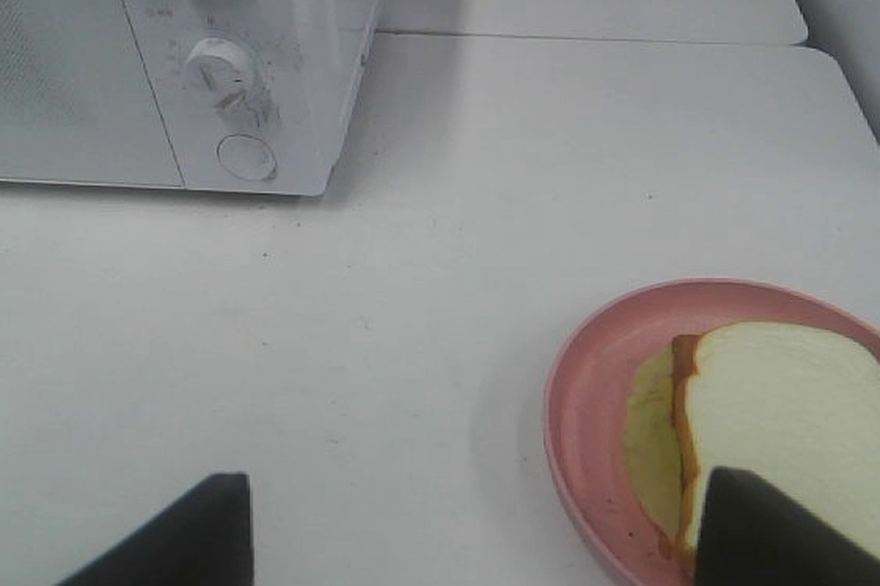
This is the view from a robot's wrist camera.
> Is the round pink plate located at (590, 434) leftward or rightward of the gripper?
Right
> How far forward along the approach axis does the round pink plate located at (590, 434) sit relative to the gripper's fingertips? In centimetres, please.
25.0 centimetres
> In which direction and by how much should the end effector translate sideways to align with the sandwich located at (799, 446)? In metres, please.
Right: 0.146 metres
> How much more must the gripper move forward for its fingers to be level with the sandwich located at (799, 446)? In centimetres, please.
20.1 centimetres
